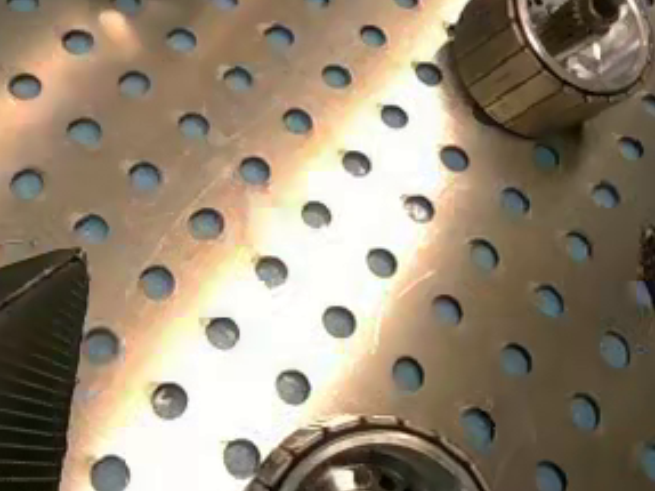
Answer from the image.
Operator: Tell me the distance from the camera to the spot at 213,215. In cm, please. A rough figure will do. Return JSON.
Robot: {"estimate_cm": 18}
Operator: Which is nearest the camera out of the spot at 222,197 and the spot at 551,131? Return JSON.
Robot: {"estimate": "spot at 222,197"}
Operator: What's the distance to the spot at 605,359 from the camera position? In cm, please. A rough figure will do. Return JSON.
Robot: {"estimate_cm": 19}
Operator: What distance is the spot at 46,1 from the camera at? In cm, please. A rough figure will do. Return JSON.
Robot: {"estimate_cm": 19}
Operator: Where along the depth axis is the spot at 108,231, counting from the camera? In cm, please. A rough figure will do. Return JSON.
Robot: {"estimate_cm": 17}
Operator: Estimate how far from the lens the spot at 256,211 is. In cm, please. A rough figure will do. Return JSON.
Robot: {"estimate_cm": 18}
